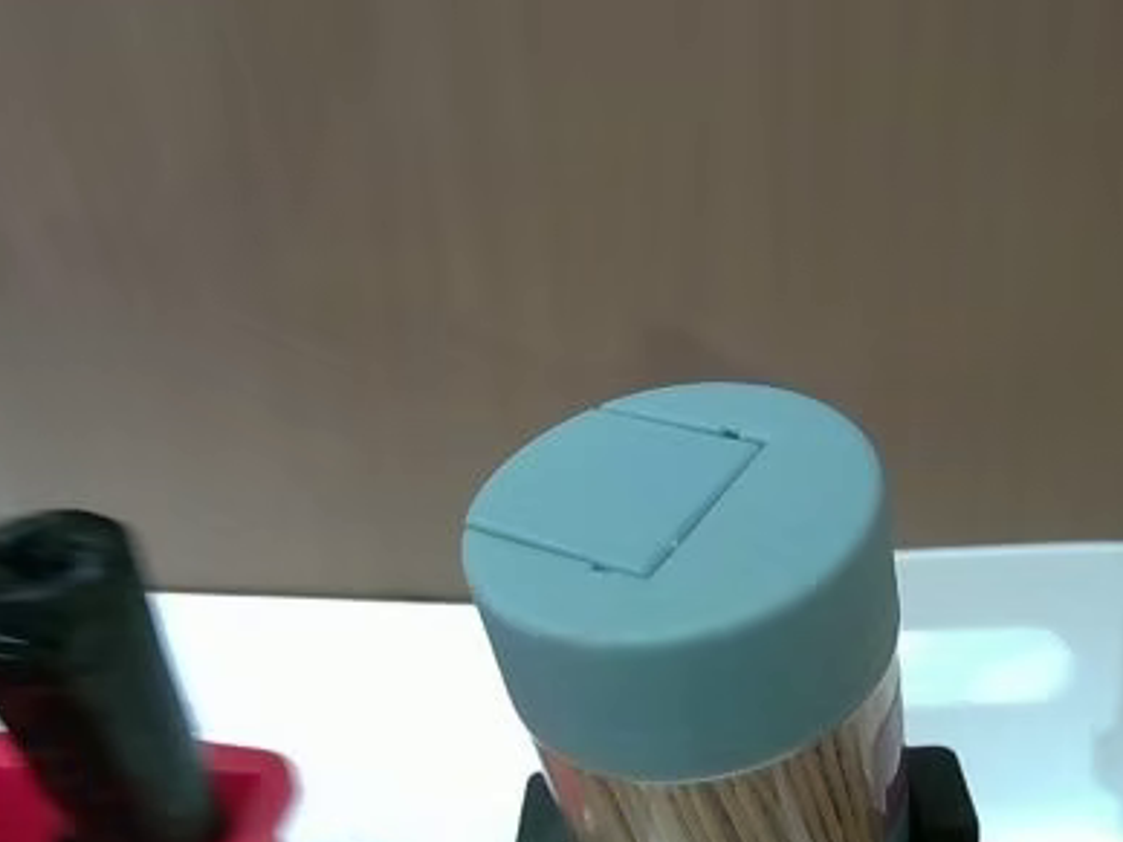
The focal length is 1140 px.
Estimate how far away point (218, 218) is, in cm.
43.4
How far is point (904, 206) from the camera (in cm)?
40.8
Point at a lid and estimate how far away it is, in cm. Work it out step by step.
Location: (681, 574)
Endpoints: (484, 627), (891, 537)
Size in pixels = sqrt((891 - 484)^2 + (627 - 537)^2) = 417 px
Real size ≈ 4.2 cm
Distance = focal length * real size / size in pixels = 1140 * 4.2 / 417 = 11.5 cm
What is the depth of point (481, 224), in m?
0.426
